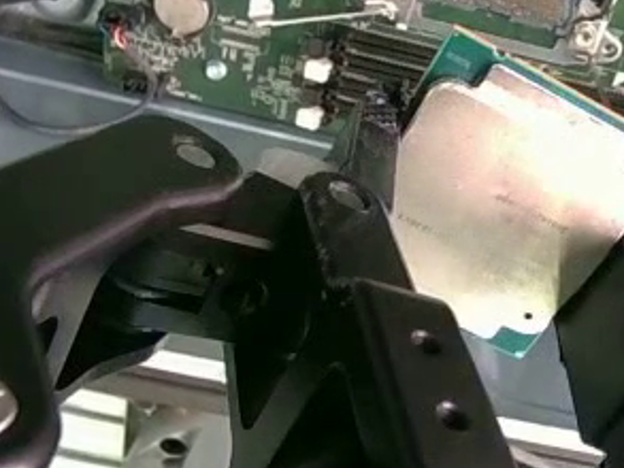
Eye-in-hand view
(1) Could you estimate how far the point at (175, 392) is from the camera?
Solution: 23.2cm
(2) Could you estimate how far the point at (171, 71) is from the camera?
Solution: 34.7cm
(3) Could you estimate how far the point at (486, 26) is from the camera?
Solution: 31.3cm
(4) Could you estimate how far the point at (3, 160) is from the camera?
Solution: 30.2cm
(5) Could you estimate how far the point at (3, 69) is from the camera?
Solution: 34.9cm
